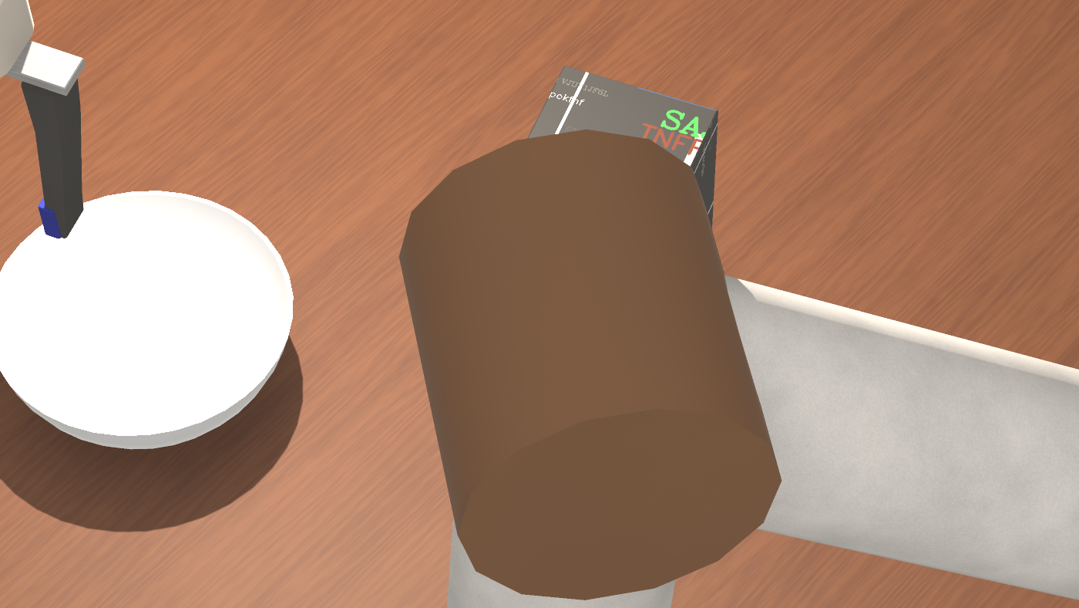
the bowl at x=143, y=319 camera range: 2.13m
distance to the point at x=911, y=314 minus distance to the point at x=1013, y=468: 0.92m
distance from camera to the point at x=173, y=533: 2.04m
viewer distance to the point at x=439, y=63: 2.25m
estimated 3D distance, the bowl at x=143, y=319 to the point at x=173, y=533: 0.15m
